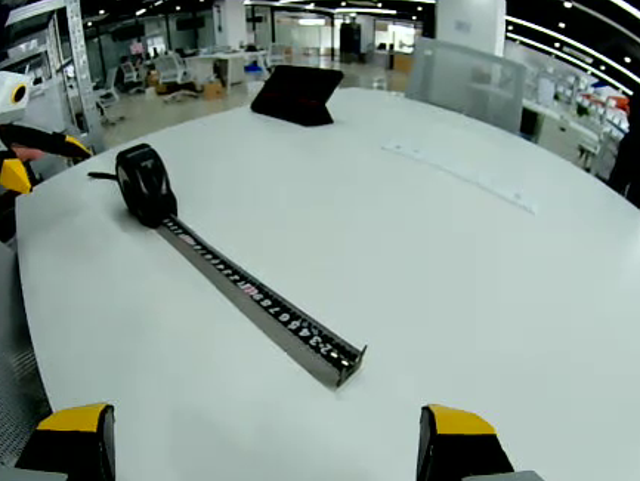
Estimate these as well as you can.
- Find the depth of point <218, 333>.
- 207 mm
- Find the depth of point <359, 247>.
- 294 mm
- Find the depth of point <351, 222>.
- 325 mm
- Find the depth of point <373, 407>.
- 172 mm
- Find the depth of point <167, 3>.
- 4176 mm
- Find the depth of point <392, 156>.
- 476 mm
